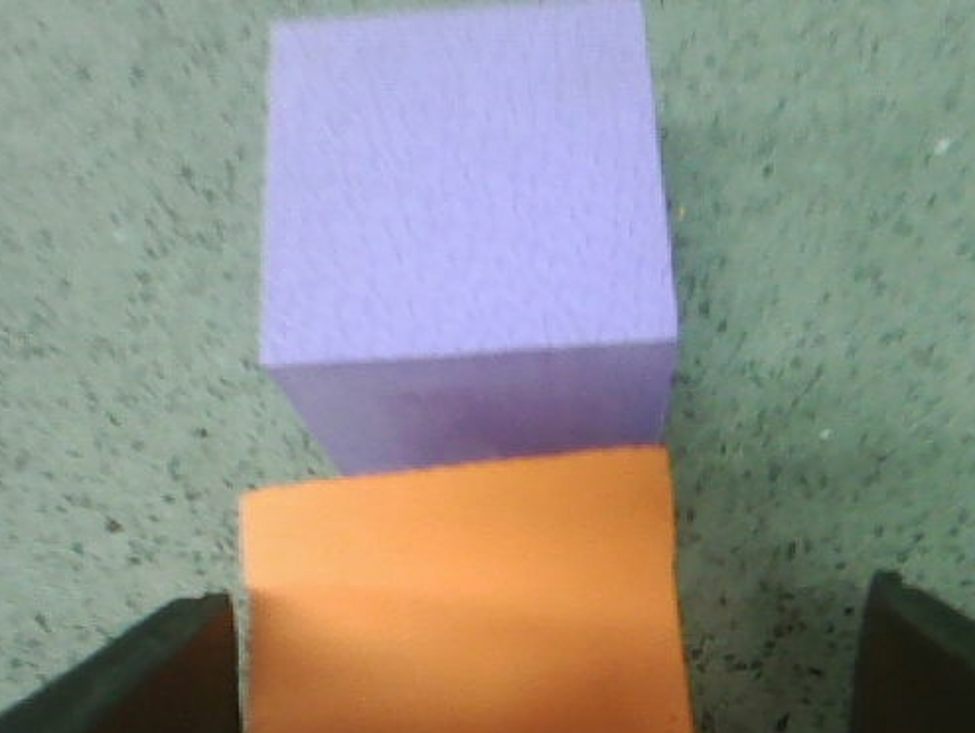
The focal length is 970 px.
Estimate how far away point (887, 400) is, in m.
0.195
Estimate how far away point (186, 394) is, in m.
0.204
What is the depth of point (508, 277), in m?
0.141
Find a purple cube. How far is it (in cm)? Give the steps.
Position in the image: (470, 285)
Opposite edges: (265, 251), (666, 220)
Size in pixels = sqrt((666 - 265)^2 + (251 - 220)^2) = 402 px
True size: about 6.0 cm
Depth = focal length * true size / size in pixels = 970 * 6.0 / 402 = 14.5 cm
